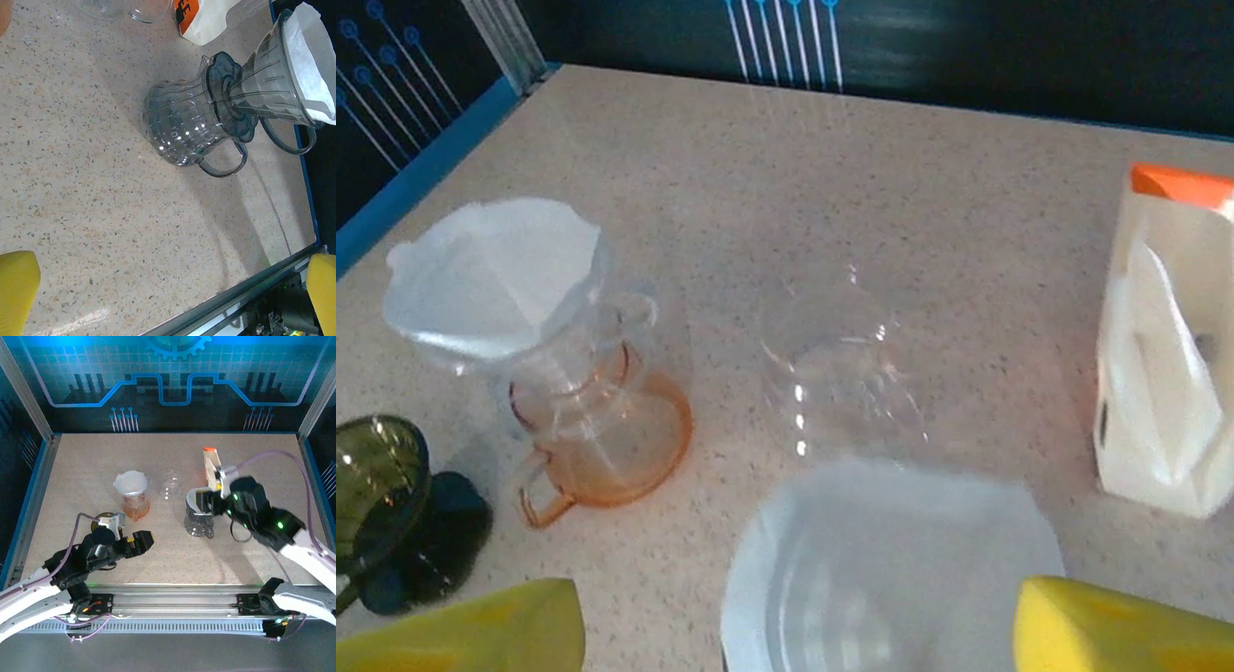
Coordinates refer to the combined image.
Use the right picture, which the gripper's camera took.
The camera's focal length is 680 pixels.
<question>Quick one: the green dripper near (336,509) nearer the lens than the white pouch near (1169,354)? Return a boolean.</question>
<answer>false</answer>
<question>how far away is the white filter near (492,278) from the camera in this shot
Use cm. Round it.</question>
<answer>That's 32 cm.</answer>
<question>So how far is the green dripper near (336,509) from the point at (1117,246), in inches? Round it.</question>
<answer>The distance is about 19 in.</answer>
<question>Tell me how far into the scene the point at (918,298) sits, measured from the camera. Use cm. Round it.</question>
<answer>The point at (918,298) sits about 49 cm away.</answer>
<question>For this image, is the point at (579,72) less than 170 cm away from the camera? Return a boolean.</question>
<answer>true</answer>
